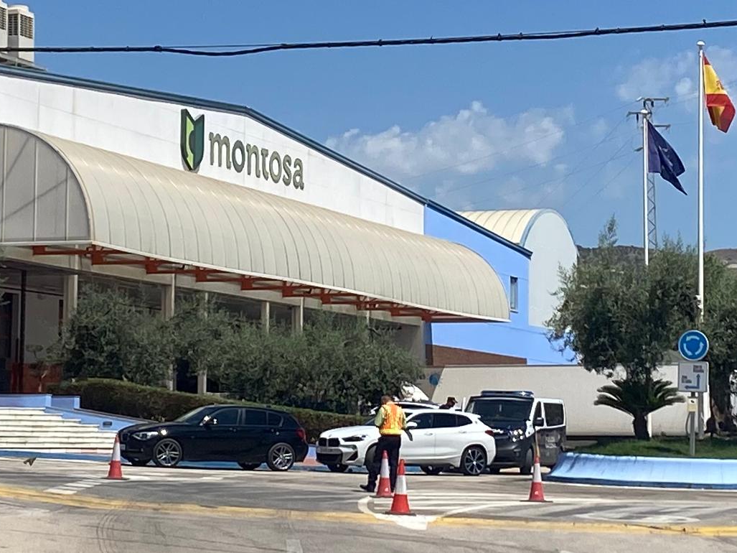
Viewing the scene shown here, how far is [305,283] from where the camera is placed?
45565 millimetres

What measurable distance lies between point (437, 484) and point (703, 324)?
8854 millimetres

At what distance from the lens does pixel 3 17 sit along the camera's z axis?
1708 inches

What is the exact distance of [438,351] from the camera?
59342mm

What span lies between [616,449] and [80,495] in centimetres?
1303

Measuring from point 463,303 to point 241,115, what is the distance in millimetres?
12818

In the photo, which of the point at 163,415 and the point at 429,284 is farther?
the point at 429,284

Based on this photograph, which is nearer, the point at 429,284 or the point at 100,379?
the point at 100,379

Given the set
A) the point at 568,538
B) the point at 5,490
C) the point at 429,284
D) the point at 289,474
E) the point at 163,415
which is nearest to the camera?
the point at 568,538

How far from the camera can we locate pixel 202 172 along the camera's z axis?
151 feet

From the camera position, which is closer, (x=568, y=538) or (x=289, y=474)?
(x=568, y=538)

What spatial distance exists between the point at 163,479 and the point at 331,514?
6.71m

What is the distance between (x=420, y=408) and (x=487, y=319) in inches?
913

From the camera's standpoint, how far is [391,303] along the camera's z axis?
5130 cm

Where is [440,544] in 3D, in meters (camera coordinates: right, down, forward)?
(0.78, 2.90, 14.86)

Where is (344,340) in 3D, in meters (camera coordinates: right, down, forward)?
(-0.70, 1.89, 40.28)

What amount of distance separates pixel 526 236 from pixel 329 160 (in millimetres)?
19638

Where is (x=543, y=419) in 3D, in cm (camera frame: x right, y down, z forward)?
(415, 338, 3254)

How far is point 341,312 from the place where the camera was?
5158 cm

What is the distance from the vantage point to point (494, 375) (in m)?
49.3

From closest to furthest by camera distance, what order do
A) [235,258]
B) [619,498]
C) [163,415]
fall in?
[619,498], [163,415], [235,258]

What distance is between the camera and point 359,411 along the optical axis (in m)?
40.3

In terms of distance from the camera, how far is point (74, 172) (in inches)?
1439
